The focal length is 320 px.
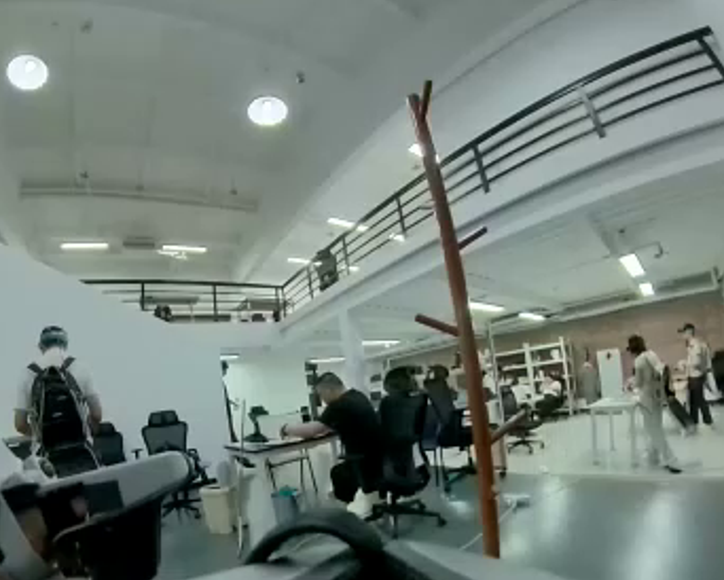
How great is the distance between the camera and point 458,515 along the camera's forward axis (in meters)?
1.95

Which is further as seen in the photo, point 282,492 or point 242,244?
point 242,244

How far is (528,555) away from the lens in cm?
127.8

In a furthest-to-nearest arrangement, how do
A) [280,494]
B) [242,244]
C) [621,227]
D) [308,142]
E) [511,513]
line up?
1. [242,244]
2. [308,142]
3. [621,227]
4. [280,494]
5. [511,513]

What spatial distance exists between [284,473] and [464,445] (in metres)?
2.08

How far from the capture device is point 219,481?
2320mm

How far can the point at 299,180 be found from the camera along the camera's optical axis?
6.16 m

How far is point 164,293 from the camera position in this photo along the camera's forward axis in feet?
19.37

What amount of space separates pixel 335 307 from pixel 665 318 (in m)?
5.62

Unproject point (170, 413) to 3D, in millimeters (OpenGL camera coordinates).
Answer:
(-2283, -1330, -3244)

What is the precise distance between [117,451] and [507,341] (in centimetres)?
704.3

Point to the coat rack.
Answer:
[462,339]

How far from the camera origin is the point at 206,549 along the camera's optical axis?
5.977 feet

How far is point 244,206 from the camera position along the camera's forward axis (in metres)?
6.60

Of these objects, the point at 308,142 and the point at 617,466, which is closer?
the point at 617,466

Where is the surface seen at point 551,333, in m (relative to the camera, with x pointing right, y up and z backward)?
(3.739, -0.694, -5.764)

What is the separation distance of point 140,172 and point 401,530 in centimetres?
669.6

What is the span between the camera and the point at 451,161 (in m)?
3.90
